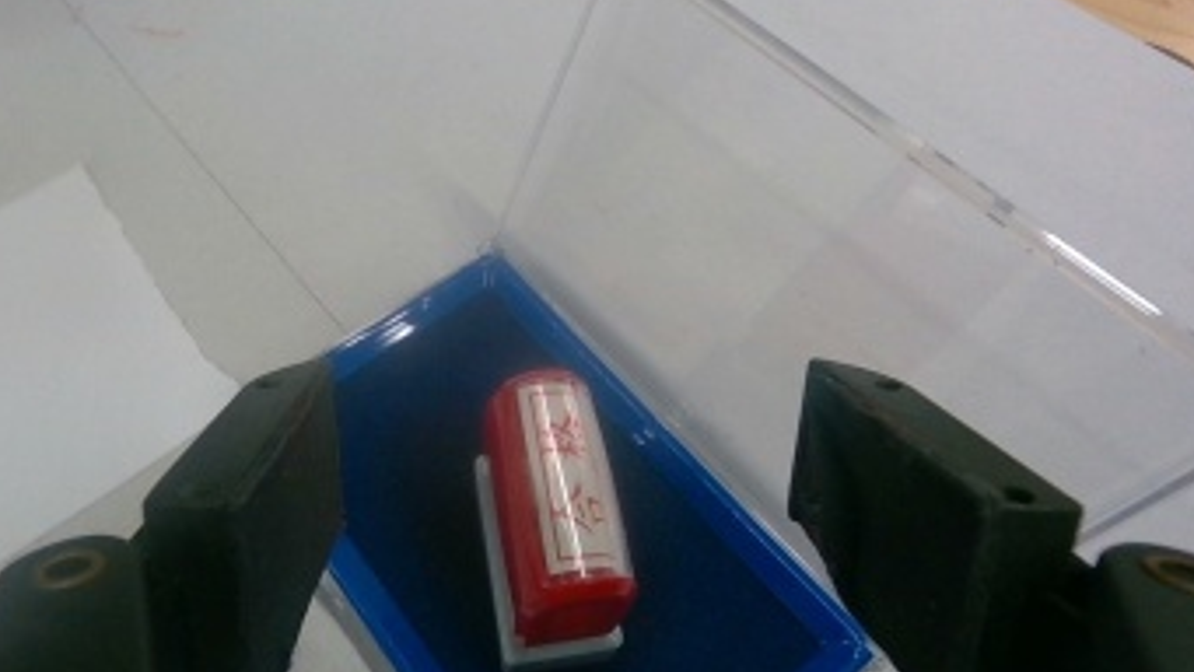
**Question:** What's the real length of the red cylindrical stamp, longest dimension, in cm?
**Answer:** In real life, the red cylindrical stamp is about 5.2 cm long.

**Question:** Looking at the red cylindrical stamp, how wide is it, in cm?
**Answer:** A grasp on the red cylindrical stamp requires a jaw opening of about 2.2 cm.

